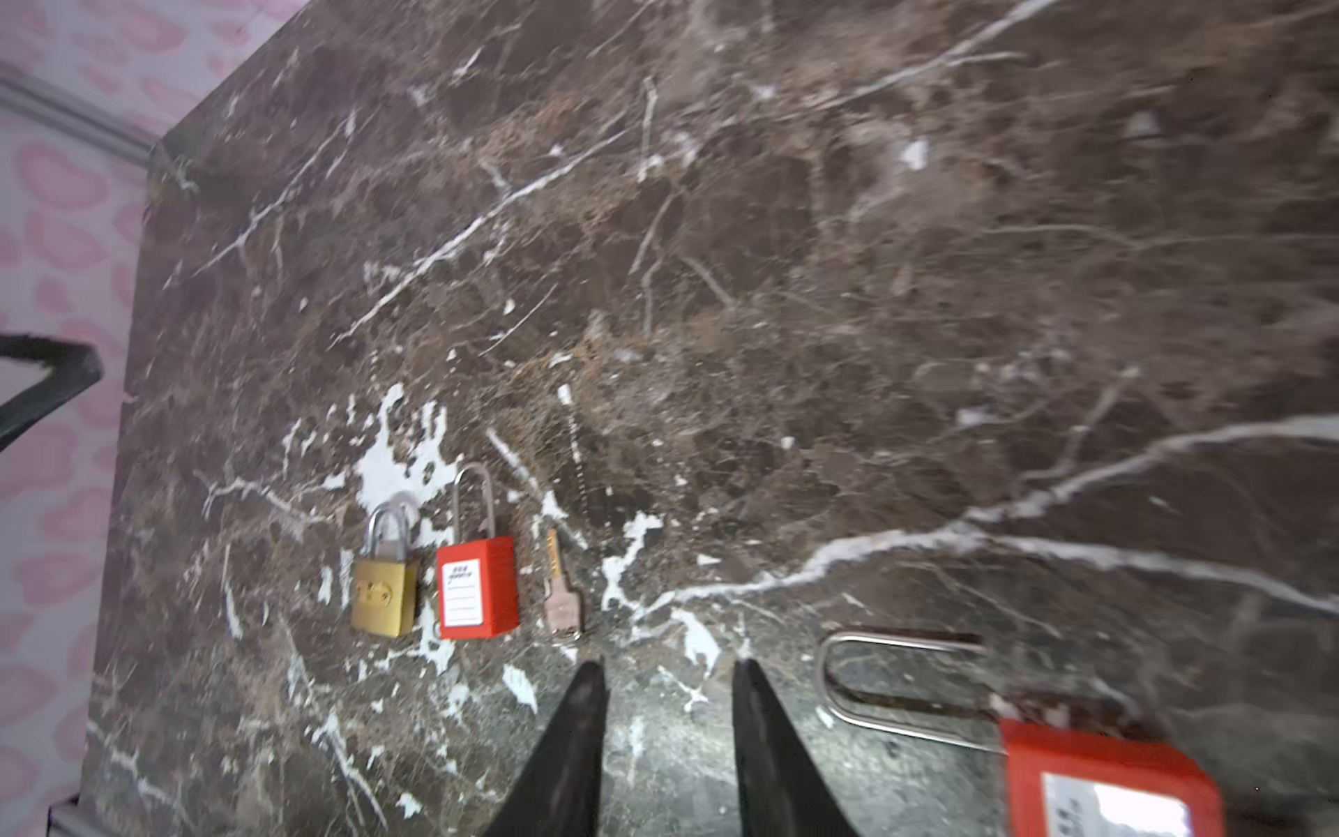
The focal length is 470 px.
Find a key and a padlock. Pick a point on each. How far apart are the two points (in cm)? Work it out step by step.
Key: at (565, 600), depth: about 23.6 cm
Padlock: at (476, 568), depth: about 24.2 cm
Offset in the image plane: about 4.9 cm
Depth offset = 24.2 - 23.6 = 0.6 cm
Straight-line distance = sqrt(offset in the image plane^2 + depth offset^2) = sqrt(4.9^2 + 0.6^2) = 4.9 cm
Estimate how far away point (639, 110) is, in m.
0.253
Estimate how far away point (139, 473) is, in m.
0.494
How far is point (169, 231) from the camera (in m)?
0.531
